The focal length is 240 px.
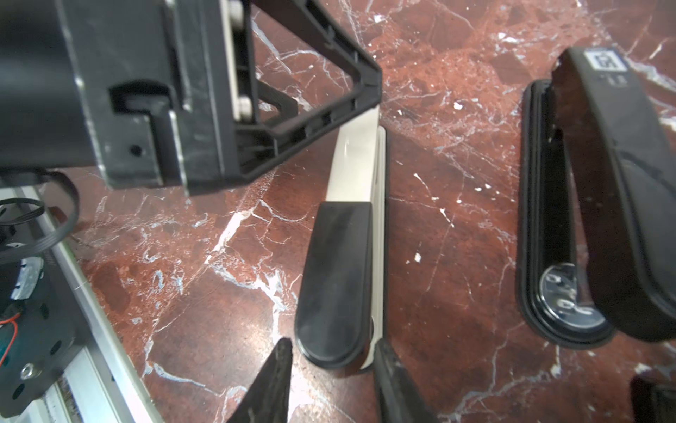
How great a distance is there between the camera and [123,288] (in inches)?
7.75

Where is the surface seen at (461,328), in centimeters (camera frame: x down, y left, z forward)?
(6.1, -7.5, 13.5)

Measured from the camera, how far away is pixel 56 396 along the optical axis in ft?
0.580

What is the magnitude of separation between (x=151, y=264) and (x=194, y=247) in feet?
0.134

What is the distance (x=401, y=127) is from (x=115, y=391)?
0.275 metres

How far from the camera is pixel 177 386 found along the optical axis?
0.525ft

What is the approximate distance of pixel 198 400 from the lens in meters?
0.154

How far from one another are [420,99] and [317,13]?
0.136 metres

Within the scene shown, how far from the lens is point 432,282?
14.6cm

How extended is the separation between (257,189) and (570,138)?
0.660ft

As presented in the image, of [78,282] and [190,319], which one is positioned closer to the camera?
[190,319]

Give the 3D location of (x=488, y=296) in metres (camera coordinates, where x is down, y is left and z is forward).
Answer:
(0.045, -0.092, 0.137)

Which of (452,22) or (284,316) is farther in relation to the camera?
(452,22)

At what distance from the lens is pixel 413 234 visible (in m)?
0.158

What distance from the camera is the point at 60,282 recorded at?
0.675 ft

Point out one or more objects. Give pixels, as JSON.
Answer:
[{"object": "pale stapler", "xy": [347, 256]}]

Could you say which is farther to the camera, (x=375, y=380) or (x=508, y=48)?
(x=508, y=48)

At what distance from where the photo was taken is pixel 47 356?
17.6 cm
